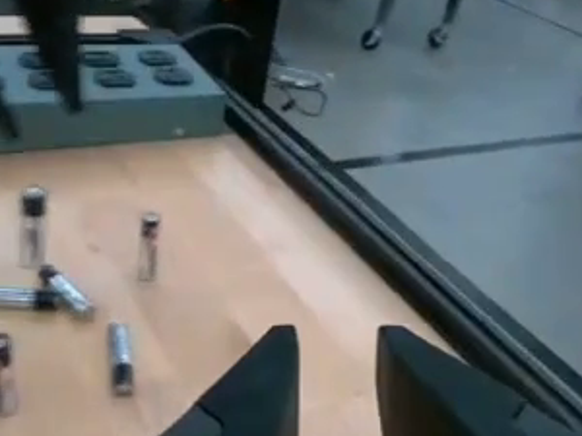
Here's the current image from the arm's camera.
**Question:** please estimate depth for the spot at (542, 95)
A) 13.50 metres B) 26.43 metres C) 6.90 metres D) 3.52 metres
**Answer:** D)

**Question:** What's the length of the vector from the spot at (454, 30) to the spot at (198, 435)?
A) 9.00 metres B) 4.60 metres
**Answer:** B)

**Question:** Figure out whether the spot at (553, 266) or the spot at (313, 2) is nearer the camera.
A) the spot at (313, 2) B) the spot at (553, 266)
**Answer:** B)

